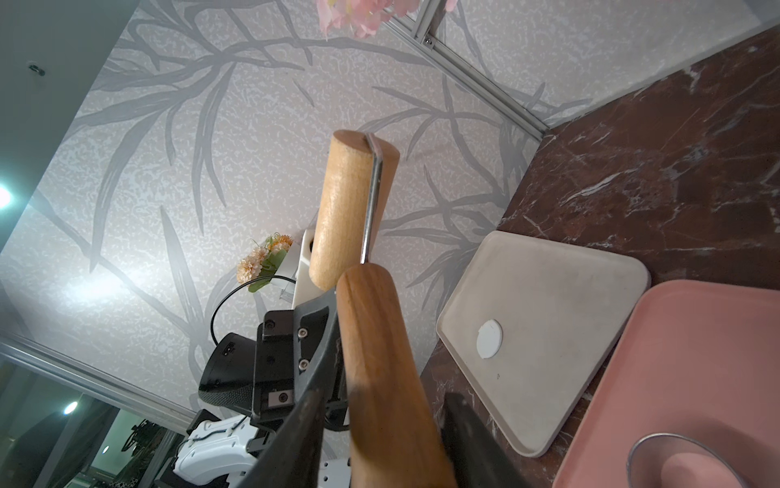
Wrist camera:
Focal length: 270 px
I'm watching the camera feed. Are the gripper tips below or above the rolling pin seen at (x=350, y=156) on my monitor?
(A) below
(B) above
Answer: A
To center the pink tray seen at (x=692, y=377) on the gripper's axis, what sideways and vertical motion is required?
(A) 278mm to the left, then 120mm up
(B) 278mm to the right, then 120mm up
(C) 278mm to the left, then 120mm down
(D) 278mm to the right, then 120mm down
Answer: D
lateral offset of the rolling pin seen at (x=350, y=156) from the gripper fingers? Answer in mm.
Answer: 18mm to the left
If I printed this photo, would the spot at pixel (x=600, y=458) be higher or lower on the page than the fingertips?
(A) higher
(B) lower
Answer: B
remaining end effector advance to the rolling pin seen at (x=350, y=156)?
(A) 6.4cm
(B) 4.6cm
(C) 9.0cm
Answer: C
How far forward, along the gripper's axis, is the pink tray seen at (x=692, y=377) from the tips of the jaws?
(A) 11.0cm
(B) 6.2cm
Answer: A
